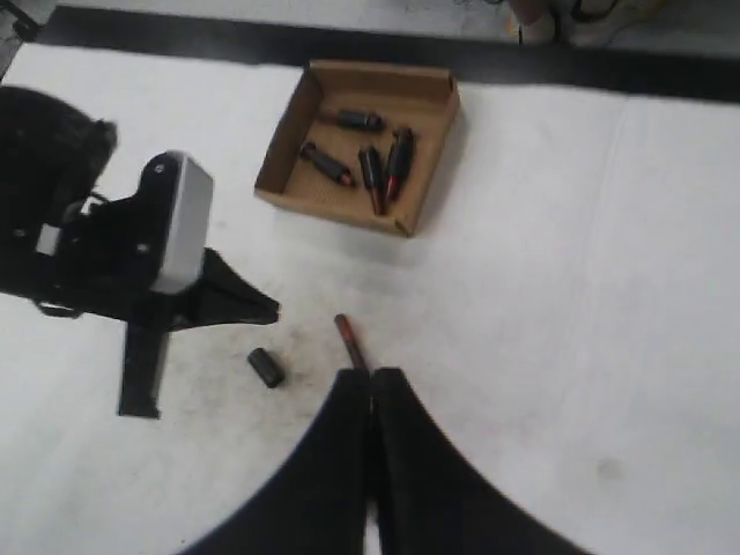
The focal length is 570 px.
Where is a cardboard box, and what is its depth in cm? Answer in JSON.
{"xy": [414, 97], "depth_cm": 54.8}
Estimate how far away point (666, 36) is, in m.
1.345
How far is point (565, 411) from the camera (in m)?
0.399
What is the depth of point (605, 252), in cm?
42.9
